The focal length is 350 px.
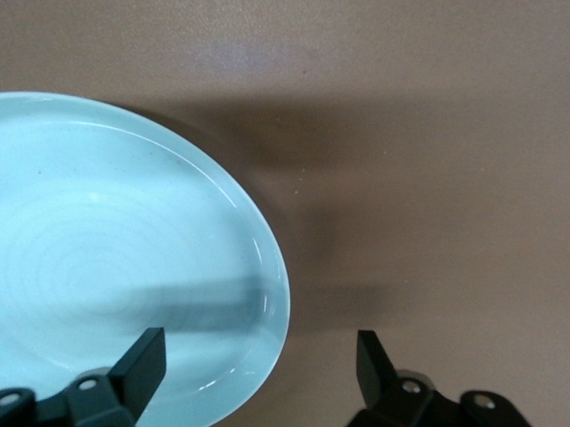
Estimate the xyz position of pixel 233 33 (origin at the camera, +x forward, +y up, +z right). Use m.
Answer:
(0.132, 0.070, -0.021)

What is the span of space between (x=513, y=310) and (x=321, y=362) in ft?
0.37

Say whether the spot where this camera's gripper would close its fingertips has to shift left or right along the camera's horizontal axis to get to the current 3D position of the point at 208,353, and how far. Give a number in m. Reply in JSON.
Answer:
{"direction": "left", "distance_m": 0.032}

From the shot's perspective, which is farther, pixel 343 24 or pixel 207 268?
pixel 207 268

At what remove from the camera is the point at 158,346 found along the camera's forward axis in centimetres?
14.3

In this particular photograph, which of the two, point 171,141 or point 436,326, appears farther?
point 436,326

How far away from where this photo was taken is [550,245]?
0.18 meters

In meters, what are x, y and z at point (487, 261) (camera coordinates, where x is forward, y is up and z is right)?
(0.179, -0.024, 0.105)

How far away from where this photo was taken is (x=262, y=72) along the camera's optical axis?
13.8 centimetres

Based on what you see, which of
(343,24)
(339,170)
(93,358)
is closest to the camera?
(343,24)

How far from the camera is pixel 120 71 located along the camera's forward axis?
13.4cm

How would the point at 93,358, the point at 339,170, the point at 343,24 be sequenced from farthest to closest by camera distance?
the point at 93,358 > the point at 339,170 > the point at 343,24

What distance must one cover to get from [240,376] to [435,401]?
0.11 meters

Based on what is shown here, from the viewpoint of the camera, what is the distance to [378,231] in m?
0.17

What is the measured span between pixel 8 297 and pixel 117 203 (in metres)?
0.08

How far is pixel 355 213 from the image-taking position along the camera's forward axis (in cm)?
16.3

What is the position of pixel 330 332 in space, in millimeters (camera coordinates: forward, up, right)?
(189, -64, 24)

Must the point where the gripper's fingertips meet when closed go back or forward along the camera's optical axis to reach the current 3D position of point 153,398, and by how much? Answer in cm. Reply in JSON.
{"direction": "forward", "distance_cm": 3.1}

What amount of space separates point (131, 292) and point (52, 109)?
89 millimetres

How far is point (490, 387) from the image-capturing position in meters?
0.21

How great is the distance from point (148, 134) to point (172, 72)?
0.03m

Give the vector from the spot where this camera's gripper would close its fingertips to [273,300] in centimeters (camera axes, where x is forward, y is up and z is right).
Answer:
(0.8, 1.7, 0.4)

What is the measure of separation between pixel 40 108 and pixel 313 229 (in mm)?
123

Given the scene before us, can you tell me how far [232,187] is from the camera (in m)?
0.15

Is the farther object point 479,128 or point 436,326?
point 436,326

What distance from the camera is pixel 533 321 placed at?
196mm

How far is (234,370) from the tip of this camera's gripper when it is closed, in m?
0.04
